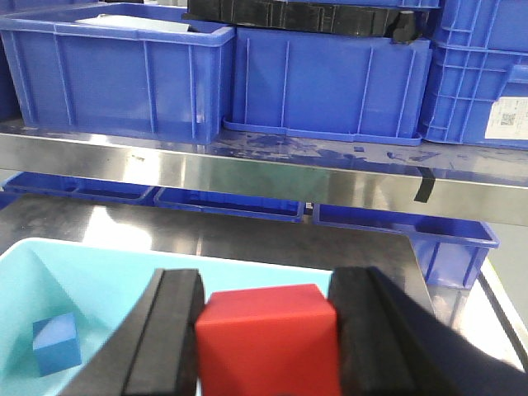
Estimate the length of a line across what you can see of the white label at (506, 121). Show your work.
True span ~ 7.5 cm
Edges: (506, 139), (507, 97)
Span in pixels = sqrt((507 - 506)**2 + (139 - 97)**2) = 42 px
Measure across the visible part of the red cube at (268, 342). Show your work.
True span ~ 3.2 cm
Edges: (198, 346), (336, 339)
Span in pixels = sqrt((336 - 198)**2 + (346 - 339)**2) = 138 px
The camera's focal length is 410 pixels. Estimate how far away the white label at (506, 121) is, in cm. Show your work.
Depth = focal length * true span / span in pixels = 410 * 7.5 / 42 = 73.2 cm
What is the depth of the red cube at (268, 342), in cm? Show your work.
Depth = focal length * true span / span in pixels = 410 * 3.2 / 138 = 9.5 cm
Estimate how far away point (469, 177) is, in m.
0.572
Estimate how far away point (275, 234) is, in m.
0.593
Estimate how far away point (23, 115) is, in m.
0.671
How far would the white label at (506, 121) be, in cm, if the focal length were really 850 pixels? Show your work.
Depth = focal length * true span / span in pixels = 850 * 7.5 / 42 = 151.8 cm
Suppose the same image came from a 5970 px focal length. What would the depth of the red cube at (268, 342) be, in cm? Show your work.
Depth = focal length * true span / span in pixels = 5970 * 3.2 / 138 = 138.4 cm
